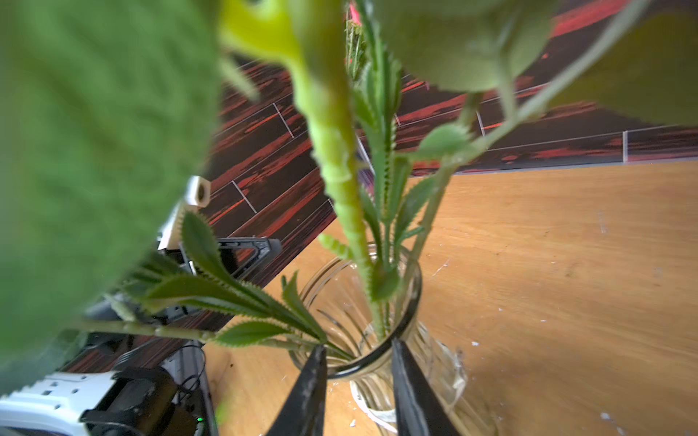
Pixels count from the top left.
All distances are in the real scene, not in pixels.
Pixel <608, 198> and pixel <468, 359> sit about 32.4 cm from each other.
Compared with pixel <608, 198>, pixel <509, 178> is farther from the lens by 15.5 cm.
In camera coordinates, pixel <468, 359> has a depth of 29.8 cm.
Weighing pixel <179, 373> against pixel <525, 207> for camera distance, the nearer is pixel <525, 207>.
